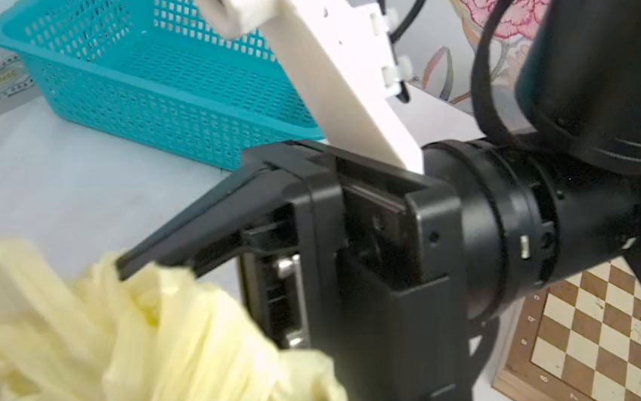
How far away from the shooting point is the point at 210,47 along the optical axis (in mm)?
690

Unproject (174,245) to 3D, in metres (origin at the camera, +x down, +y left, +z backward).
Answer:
(0.010, 0.037, -0.136)

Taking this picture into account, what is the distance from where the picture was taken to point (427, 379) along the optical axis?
0.418 feet

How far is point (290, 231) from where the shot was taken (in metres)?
0.135

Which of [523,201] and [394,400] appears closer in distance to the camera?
[394,400]

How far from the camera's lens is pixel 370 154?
0.475 feet

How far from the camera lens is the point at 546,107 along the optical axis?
15.3 centimetres

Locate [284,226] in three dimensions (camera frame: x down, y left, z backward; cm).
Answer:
(0.6, 0.9, -13.7)

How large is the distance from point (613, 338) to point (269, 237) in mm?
431

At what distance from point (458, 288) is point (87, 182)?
1.554 ft

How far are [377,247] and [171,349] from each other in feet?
0.182

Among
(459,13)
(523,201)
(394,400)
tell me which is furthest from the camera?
(459,13)

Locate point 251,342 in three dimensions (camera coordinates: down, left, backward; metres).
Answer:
(0.025, 0.013, -0.101)

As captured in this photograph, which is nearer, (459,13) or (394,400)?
(394,400)

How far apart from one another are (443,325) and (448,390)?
16 millimetres

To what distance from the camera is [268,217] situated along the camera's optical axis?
0.137 m

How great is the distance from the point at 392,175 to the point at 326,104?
0.028m

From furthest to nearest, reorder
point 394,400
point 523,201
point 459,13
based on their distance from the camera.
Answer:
point 459,13
point 523,201
point 394,400

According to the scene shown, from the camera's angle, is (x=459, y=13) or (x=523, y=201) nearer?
(x=523, y=201)

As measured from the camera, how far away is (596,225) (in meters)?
0.162

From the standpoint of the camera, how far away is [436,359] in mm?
127

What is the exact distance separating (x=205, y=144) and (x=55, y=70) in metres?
0.153

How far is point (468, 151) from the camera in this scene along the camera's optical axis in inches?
6.36
